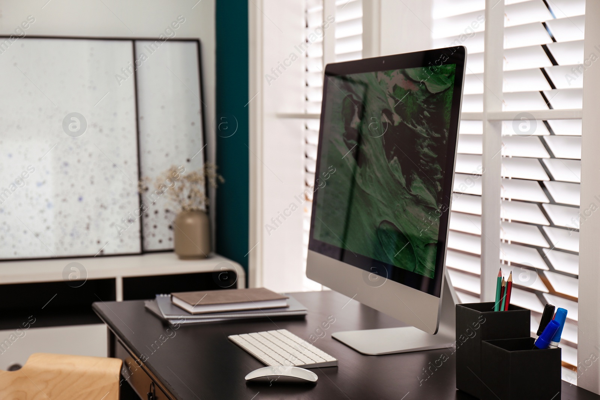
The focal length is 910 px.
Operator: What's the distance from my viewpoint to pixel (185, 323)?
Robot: Roughly 1.68 meters
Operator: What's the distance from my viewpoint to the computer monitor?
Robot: Roughly 1.52 meters
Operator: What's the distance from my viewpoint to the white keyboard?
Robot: Roughly 1.51 meters
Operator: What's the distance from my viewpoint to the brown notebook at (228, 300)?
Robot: Roughly 1.75 meters
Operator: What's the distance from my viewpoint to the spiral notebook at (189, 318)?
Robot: Roughly 1.69 meters
